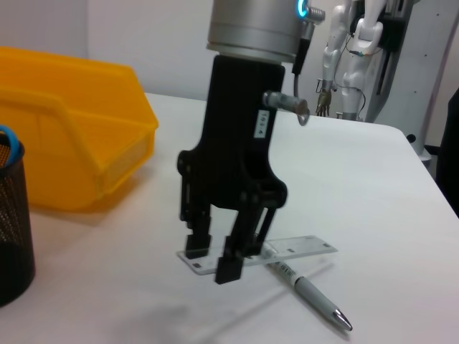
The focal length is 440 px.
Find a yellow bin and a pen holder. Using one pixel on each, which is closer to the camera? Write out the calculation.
Yellow bin: pixel (82, 117), depth ≈ 51.4 cm
Pen holder: pixel (16, 250), depth ≈ 31.3 cm
Comparison: 31.3 < 51.4
Closer: pen holder
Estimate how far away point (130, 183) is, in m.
0.499
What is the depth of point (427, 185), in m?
0.580
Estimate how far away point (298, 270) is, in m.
0.383
